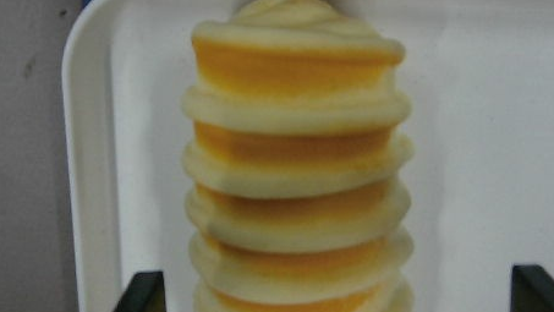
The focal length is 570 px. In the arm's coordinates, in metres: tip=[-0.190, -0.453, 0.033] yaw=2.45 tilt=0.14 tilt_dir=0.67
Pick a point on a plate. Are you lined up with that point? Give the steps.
Plate: at (543, 125)
Going straight down, the gripper lands at: (335, 284)
Error right in the picture ~ 0.068 m
Error up in the picture ~ 0.036 m
Picture right, in the arm's axes = (cos(yaw), sin(yaw)) = (cos(2.45), sin(2.45)) = (-0.770, 0.638)
Picture up, in the arm's axes = (-sin(yaw), cos(yaw)) = (-0.638, -0.770)
Move = error right * picture right + error up * picture up = 0.068 * (-0.770, 0.638) + 0.036 * (-0.638, -0.770) = (-0.075, 0.016) m
Goal = tip + move = (-0.190, -0.453) + (-0.075, 0.016) = (-0.265, -0.437) m
Length of the move = sqrt((-0.075)**2 + 0.016**2) = 0.077 m
Lined up (within 0.02 m)? 0.077 >= 0.02, so no
